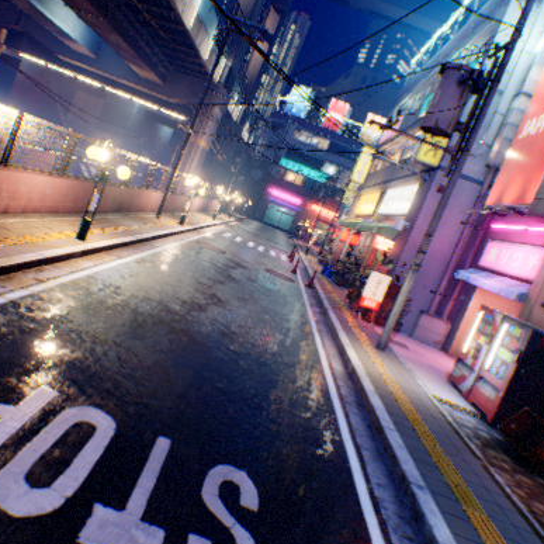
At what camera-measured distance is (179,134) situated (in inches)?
2356

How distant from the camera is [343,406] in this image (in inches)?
299

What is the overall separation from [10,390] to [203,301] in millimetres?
6081

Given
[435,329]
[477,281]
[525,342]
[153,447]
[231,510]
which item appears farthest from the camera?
[435,329]

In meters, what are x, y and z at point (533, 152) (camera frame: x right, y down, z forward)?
(7.38, -3.45, 12.98)

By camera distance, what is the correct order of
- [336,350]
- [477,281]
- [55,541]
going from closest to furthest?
[55,541] → [336,350] → [477,281]

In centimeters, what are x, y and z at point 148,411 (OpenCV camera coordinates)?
(-138, 151, 501)

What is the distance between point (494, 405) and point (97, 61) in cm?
3385

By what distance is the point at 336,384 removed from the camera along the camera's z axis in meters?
8.55

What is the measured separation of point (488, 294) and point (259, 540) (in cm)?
1359

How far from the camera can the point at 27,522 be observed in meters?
3.08

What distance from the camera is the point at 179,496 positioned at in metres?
3.95

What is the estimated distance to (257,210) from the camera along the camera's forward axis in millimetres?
65575

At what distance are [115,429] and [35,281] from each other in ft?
12.8

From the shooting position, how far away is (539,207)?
11.3 meters

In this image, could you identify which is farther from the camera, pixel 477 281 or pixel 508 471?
pixel 477 281

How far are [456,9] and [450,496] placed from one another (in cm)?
4727

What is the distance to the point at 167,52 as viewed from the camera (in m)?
27.7

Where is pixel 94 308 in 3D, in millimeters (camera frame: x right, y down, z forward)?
(-2888, 566, 7199)

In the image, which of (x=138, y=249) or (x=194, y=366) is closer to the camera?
(x=194, y=366)

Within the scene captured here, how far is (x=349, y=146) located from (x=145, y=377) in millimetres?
62894

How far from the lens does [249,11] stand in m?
31.7

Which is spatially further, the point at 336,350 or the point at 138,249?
the point at 138,249
